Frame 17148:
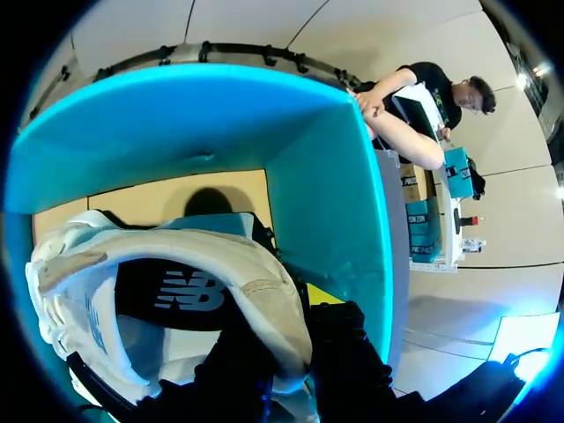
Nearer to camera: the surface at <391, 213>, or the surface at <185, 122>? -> The surface at <185, 122>
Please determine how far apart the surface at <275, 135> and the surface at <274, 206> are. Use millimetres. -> About 83 millimeters
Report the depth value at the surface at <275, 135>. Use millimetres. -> About 121 millimeters
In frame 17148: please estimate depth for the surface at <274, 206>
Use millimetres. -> About 189 millimeters
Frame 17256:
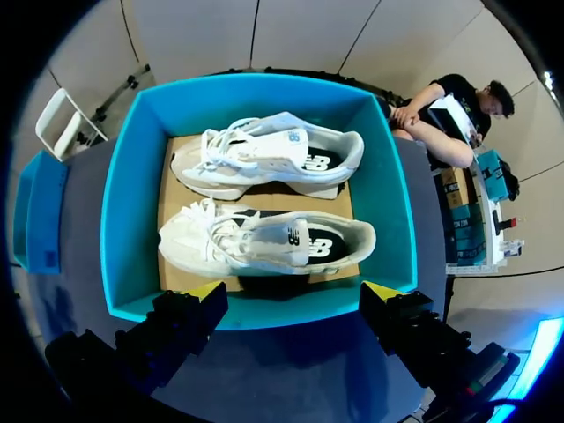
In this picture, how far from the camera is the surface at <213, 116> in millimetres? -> About 259 millimeters
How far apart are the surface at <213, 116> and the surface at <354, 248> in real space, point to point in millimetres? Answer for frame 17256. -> About 302 millimeters
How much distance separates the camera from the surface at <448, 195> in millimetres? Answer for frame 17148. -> About 814 millimeters
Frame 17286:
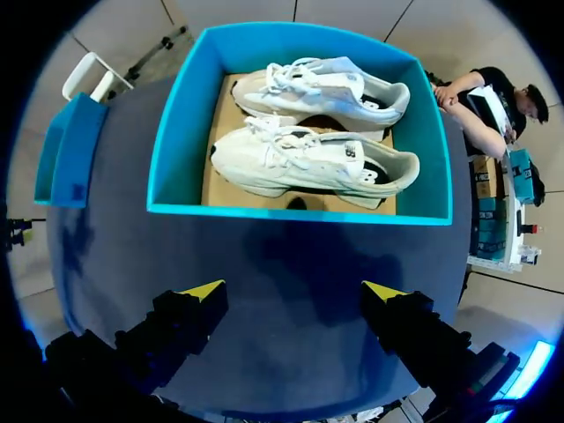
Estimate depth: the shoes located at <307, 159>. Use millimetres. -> About 202 millimeters
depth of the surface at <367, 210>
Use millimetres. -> About 314 millimeters
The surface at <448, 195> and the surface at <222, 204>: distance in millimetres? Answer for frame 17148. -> About 1176 millimeters
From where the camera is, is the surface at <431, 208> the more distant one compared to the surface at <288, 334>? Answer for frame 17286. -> No
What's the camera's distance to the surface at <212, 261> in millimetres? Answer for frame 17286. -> About 294 millimeters
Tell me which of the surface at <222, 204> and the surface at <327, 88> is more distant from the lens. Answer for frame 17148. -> The surface at <222, 204>
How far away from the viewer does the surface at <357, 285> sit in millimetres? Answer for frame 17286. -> About 315 millimeters
